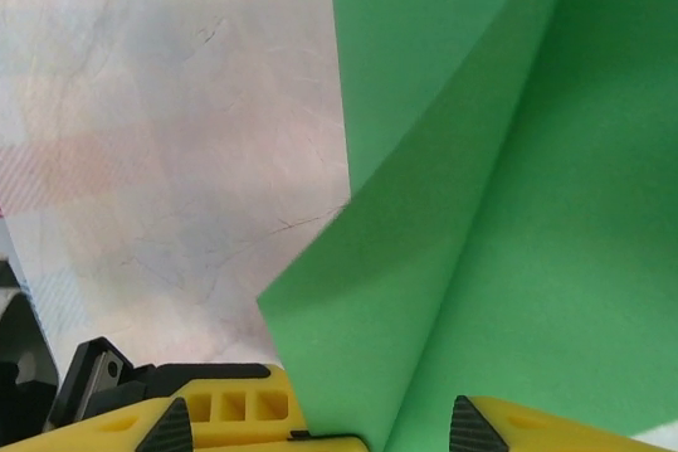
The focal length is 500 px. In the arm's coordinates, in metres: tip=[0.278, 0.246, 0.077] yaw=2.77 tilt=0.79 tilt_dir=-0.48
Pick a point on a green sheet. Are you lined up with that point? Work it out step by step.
Green sheet: pixel (521, 252)
Where the gripper would land if lowered straight down: (490, 298)
Error right in the image ≈ 0.006 m
Error up in the image ≈ 0.015 m
Image right, in the arm's axes = (cos(yaw), sin(yaw)) = (cos(2.77), sin(2.77)) = (-0.932, 0.363)
Image up, in the arm's axes = (-sin(yaw), cos(yaw)) = (-0.363, -0.932)
Move = error right × image right + error up × image up = 0.006 × (-0.932, 0.363) + 0.015 × (-0.363, -0.932) = (-0.011, -0.012) m
Goal = tip + move = (0.278, 0.246) + (-0.011, -0.012) = (0.267, 0.234) m
Length of the move = √((-0.011)² + (-0.012)²) = 0.016 m
Lined up (within 0.02 m)? 0.016 < 0.02, so yes
